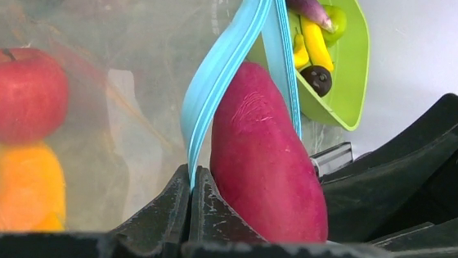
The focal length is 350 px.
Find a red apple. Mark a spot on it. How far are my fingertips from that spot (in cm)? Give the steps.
Where the fingertips would meet: at (196, 173), depth ≈ 14.9 cm
Red apple: at (13, 90), depth ≈ 26.1 cm
Ahead = object depth - fingertip depth = 26.1 - 14.9 = 11.2 cm
Right of the fingertips ≈ -14.1 cm
Down from the fingertips ≈ -4.8 cm
Distance = √(ahead² + right² + down²) = √(11.2² + (-14.1)² + (-4.8)²) = 18.6 cm
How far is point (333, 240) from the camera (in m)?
0.187
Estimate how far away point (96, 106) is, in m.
0.382
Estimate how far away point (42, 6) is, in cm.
34.0
